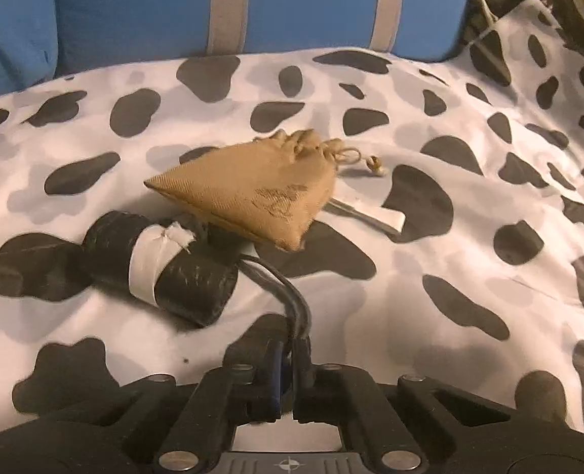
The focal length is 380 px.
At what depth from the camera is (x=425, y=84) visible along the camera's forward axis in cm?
41.0

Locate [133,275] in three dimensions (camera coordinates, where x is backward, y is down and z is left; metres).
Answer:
(-0.179, 0.019, 0.080)

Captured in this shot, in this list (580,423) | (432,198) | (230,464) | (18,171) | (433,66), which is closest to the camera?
(230,464)

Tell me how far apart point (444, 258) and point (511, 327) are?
2.70 inches

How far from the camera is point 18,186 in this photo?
215mm

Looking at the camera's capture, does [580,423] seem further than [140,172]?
No

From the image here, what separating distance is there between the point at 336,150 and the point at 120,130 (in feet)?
0.585

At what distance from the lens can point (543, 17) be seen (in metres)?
0.434

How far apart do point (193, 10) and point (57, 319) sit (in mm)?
346

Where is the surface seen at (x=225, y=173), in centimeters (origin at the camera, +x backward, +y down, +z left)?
(-21.7, -3.8, 3.9)

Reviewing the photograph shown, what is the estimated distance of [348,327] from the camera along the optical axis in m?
0.205

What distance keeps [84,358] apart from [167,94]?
0.273m

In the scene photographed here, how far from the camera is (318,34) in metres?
0.430

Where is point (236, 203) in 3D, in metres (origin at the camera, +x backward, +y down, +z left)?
(-0.196, -0.018, 0.029)

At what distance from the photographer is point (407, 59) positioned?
1.687 ft

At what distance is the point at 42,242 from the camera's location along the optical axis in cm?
20.1

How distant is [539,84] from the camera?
0.467m

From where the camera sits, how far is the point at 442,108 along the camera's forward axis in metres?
0.390

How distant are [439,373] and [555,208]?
9.45 inches

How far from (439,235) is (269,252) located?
129 millimetres

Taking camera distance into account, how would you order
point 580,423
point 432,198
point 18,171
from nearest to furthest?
point 580,423, point 18,171, point 432,198

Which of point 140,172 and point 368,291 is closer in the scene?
point 368,291

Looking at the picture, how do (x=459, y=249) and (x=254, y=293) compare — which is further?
(x=459, y=249)
